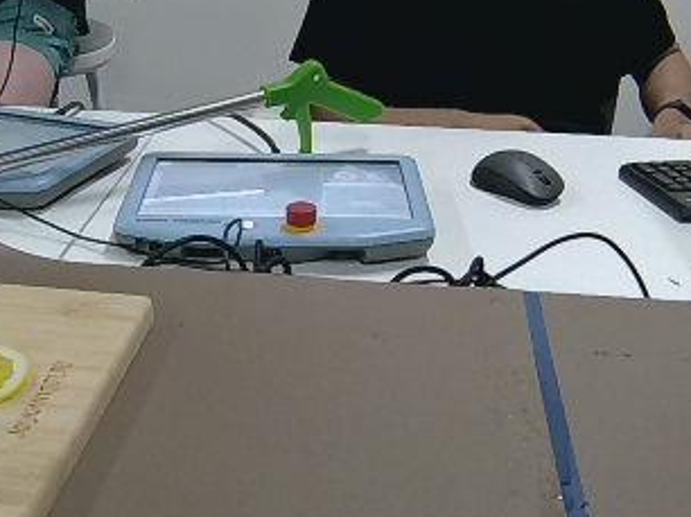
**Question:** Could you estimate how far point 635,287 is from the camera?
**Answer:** 942 millimeters.

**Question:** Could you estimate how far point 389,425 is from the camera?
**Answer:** 540 millimeters.

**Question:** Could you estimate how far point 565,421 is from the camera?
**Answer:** 553 millimeters.

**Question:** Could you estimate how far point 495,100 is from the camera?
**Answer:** 1516 millimeters.

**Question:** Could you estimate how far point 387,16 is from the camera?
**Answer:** 1487 millimeters.

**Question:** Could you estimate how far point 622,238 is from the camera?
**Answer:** 1054 millimeters.

